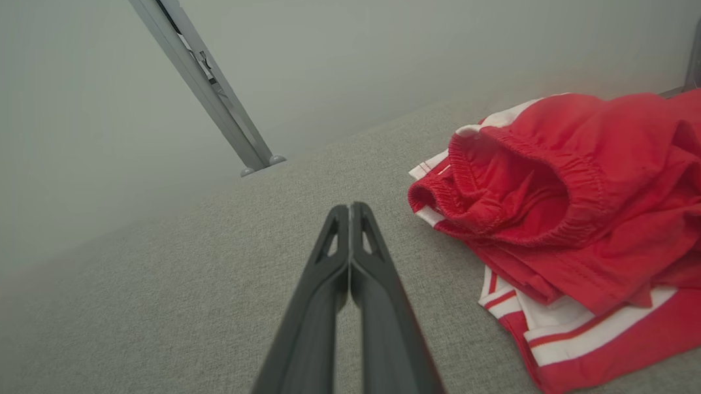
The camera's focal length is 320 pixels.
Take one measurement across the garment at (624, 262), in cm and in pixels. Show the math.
Real size ≈ 17.6 cm
Opposite edges: (560, 94), (662, 359)
Size in the image = √((662 − 560)² + (359 − 94)²) = 284 px
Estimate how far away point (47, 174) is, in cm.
74.2
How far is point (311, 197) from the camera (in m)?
0.349
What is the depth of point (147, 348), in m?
0.261
